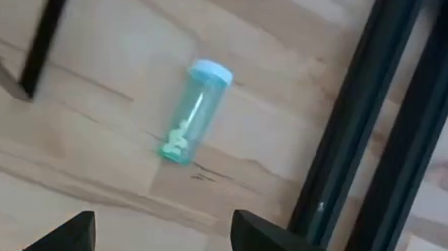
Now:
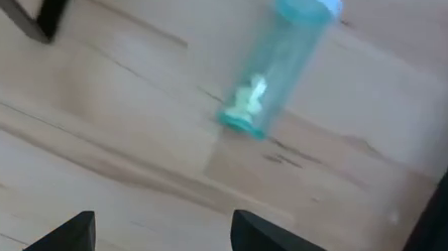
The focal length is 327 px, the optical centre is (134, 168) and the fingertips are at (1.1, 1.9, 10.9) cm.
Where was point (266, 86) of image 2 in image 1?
[189, 129]
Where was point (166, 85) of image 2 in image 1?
[120, 129]
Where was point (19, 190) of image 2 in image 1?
[9, 214]
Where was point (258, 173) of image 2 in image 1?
[187, 189]
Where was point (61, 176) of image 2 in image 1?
[41, 201]
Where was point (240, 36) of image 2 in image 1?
[170, 94]
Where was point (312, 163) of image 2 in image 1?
[224, 179]
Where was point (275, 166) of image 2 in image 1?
[199, 183]
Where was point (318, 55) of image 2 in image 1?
[222, 106]
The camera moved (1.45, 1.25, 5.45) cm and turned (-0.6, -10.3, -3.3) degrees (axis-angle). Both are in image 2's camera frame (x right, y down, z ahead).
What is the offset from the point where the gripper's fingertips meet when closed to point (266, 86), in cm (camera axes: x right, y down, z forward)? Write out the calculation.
In image 1: (189, 129)
Lens distortion: small
Corrected for the turn = (189, 129) rotated by (0.6, 10.3, 3.3) degrees = (255, 129)
Shift in y = 129 - 86 = 43 px
Pixels from centre = 129 - 168 = -39 px
Depth = (focal length * move down - pixels from centre * move ahead) / shift = (327 * 1.25 - (-39) * 5.45) / 43 = (408.75 - (-212.55)) / 43 = 621.3 / 43 = 14.4 cm
Right of the camera = (x - centre x) * depth / focal length = (266 - 134) * 14.4 / 327 = 5.8 cm
Down from the camera = (y - centre y) * depth / focal length = (86 - 168) * 14.4 / 327 = -3.6 cm
From the fingertips = (right, down, depth) - fingertips = (5.8, -3.6, 14.4) - (1.1, 1.9, 10.9) = (4.7, -5.5, 3.5) cm
Between the fingers? no
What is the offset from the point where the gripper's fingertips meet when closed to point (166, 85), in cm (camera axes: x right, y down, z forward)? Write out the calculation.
In image 1: (120, 129)
Lens distortion: small
Corrected for the turn = (120, 129) rotated by (0.6, 10.3, 3.3) degrees = (181, 126)
Shift in y = 126 - 85 = 41 px
Pixels from centre = 126 - 168 = -42 px
Depth = (focal length * move down - pixels from centre * move ahead) / shift = (327 * 1.25 - (-42) * 5.45) / 41 = (408.75 - (-228.9)) / 41 = 637.65 / 41 = 15.6 cm
Right of the camera = (x - centre x) * depth / focal length = (166 - 134) * 15.6 / 327 = 1.5 cm
Down from the camera = (y - centre y) * depth / focal length = (85 - 168) * 15.6 / 327 = -4.0 cm
From the fingertips = (right, down, depth) - fingertips = (1.5, -4.0, 15.6) - (1.1, 1.9, 10.9) = (0.4, -5.9, 4.7) cm
Between the fingers? no
